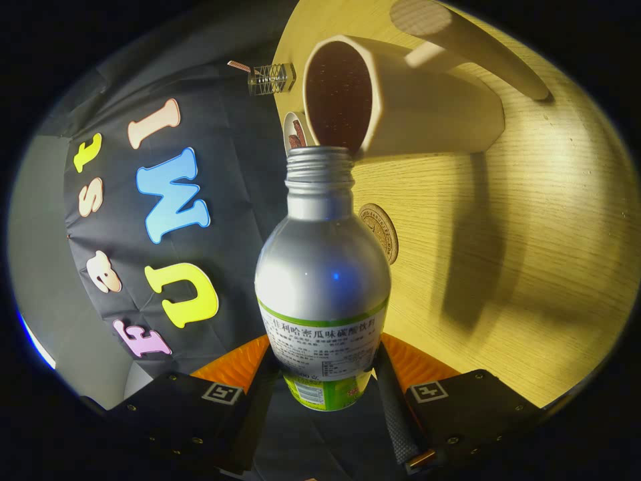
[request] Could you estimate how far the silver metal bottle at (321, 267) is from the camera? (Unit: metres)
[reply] 0.077
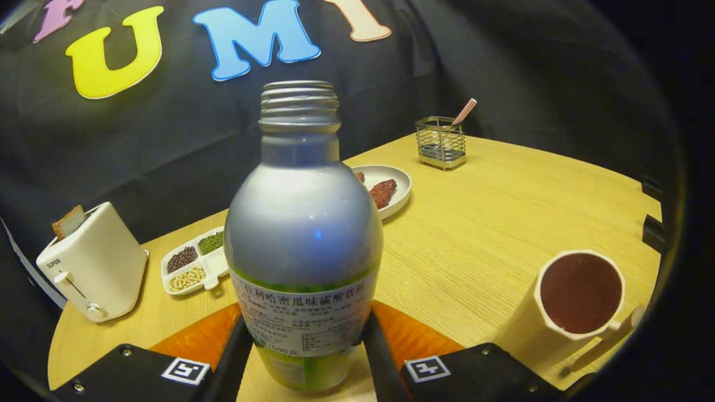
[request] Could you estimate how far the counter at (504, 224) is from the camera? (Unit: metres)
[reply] 0.306
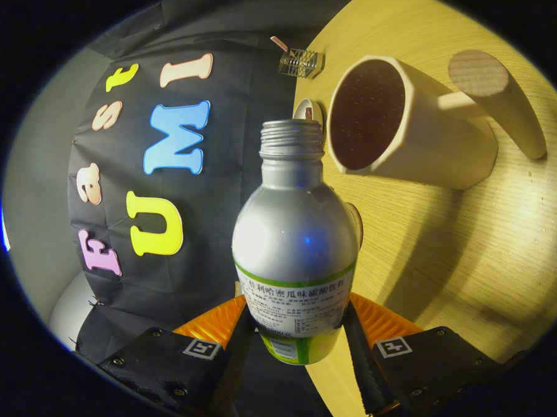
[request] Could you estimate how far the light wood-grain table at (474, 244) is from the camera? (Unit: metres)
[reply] 0.094
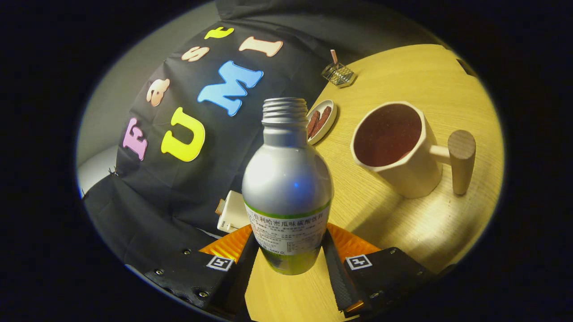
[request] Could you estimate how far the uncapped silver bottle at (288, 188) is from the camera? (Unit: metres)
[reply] 0.076
